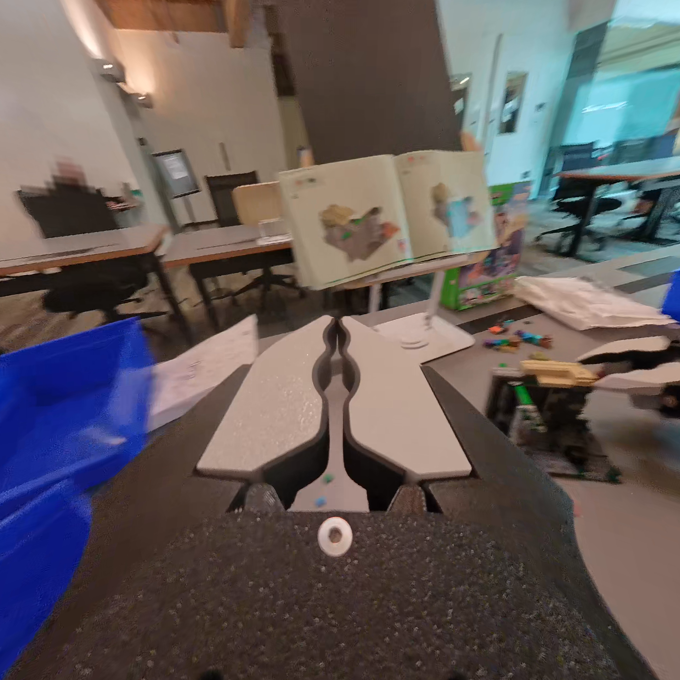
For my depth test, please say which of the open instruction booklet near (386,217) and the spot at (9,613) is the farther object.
The open instruction booklet near (386,217) sits farther back.

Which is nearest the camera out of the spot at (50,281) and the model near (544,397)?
Should be the model near (544,397).

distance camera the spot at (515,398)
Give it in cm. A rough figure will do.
Depth: 37 centimeters.

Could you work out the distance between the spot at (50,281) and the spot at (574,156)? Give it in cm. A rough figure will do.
I get 460 centimeters.

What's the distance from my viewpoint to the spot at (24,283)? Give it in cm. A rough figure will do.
138 centimeters.

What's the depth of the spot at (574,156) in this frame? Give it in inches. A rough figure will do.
The camera is 120 inches from the spot at (574,156).

